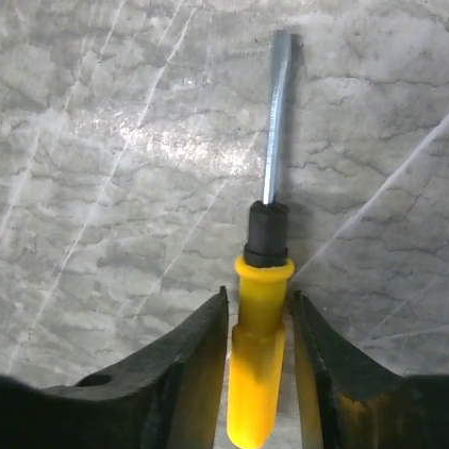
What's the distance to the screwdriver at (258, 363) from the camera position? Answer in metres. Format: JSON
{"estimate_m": 0.144}
